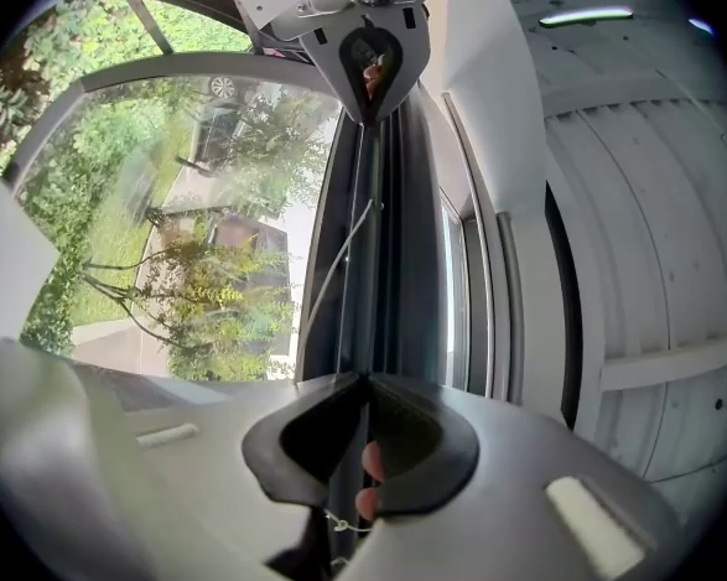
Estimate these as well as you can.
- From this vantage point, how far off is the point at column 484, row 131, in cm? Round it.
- Depth: 33 cm.
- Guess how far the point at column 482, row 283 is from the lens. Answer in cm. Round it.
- That's 67 cm.
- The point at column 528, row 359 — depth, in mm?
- Looks like 525 mm.
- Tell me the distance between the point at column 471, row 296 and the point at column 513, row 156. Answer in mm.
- Best guess: 514 mm.
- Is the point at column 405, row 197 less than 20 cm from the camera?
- yes
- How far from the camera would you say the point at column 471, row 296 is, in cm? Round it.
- Somewhere near 69 cm.
